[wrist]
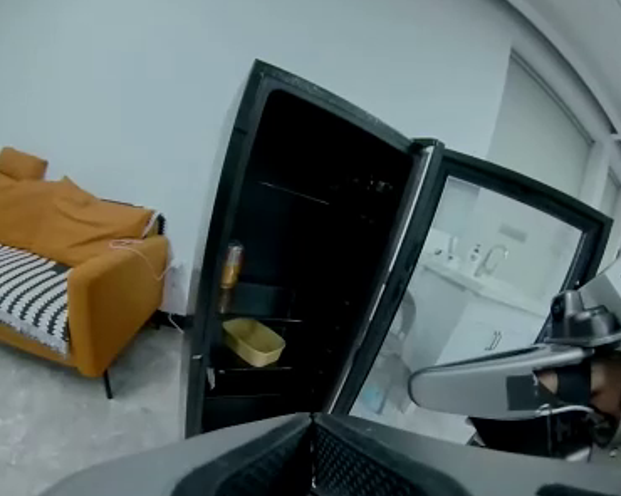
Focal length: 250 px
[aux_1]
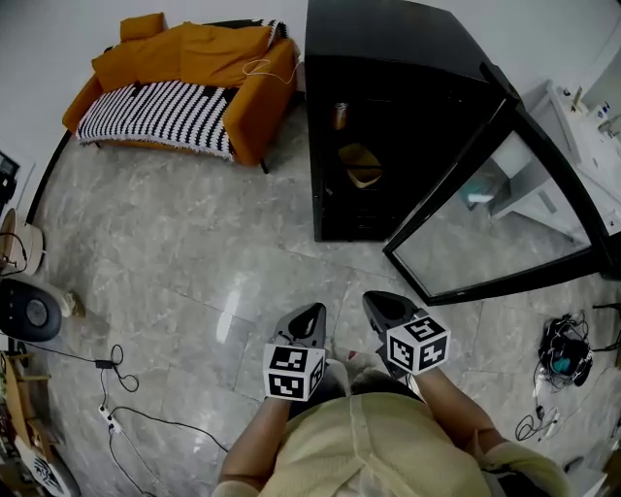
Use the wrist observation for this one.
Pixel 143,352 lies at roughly 100.1 centimeters from the camera.
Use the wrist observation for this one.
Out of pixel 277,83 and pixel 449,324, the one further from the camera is pixel 449,324.
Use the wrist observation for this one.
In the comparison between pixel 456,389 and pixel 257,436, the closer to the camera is pixel 257,436.
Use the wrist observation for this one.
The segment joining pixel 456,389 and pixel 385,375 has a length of 47.0 centimeters.
